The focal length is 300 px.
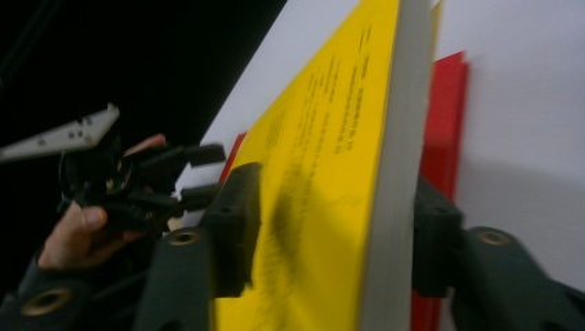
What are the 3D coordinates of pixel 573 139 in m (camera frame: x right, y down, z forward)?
(0.105, -0.010, 0.111)

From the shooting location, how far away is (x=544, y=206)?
0.11 m

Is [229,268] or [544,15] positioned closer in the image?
[229,268]

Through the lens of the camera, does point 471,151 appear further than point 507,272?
Yes

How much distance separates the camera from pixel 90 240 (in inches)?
11.72

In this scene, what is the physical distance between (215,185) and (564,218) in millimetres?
237

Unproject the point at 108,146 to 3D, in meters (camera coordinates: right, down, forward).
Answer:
(-0.163, -0.017, 0.264)

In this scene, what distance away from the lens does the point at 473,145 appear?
0.455 feet

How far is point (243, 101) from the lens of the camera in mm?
416

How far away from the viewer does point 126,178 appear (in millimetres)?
275

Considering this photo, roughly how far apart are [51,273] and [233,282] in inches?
13.07

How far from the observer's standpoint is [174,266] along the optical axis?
59mm

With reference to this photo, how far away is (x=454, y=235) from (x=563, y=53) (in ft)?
0.39

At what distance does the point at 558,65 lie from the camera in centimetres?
12.8

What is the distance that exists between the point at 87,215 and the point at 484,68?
0.30 m

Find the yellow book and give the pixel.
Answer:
(324, 181)

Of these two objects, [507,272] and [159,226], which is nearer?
[507,272]

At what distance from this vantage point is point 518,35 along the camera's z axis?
0.15m
